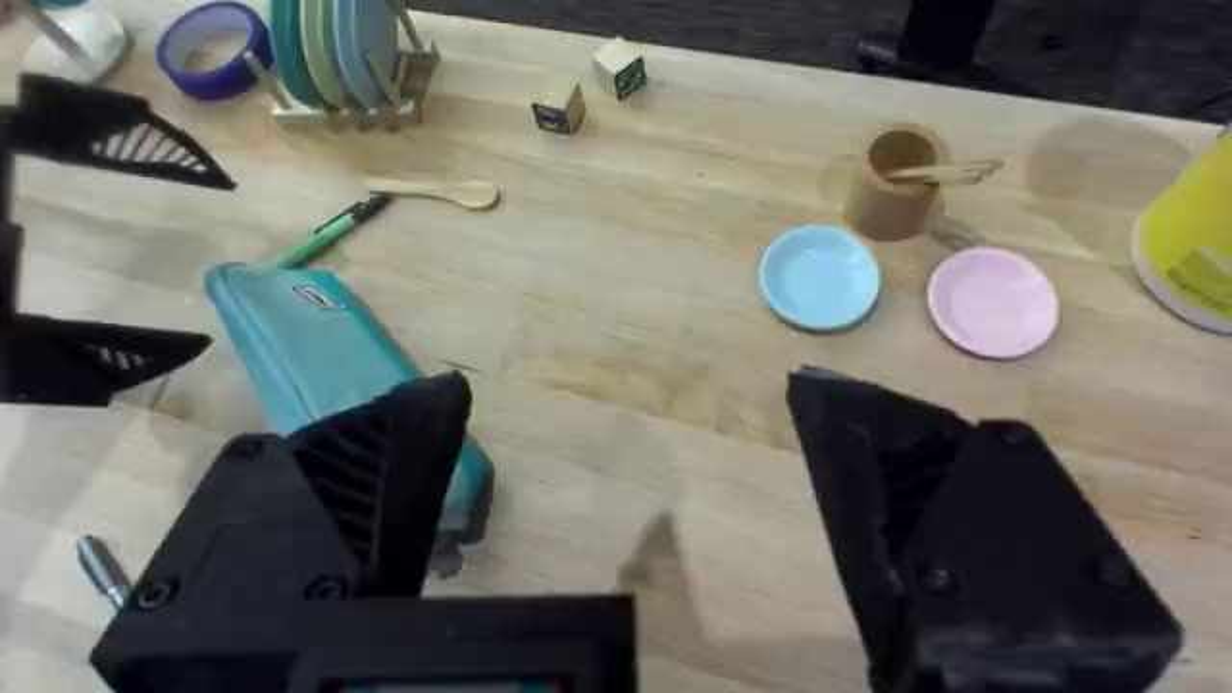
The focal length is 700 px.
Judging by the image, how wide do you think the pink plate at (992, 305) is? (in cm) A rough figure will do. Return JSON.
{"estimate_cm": 8}
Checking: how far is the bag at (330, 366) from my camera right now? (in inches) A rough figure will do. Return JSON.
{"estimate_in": 16}
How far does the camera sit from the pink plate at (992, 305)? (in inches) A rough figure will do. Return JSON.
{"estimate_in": 18}
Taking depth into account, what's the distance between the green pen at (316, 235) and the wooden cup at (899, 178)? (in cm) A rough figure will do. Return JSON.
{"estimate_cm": 42}
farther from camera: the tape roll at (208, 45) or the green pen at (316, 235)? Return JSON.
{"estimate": "tape roll"}
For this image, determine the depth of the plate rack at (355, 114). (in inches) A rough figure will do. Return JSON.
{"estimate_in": 23}
